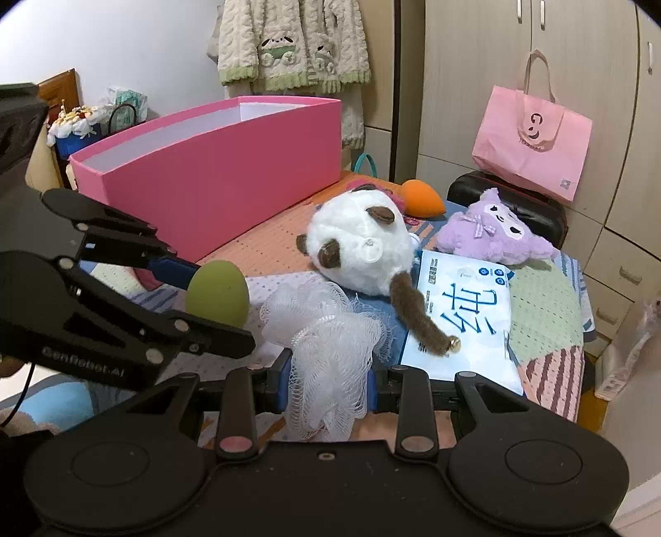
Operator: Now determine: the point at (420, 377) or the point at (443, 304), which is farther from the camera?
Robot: the point at (443, 304)
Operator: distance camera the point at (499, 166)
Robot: approx. 27 inches
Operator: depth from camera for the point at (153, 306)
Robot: approx. 9 inches
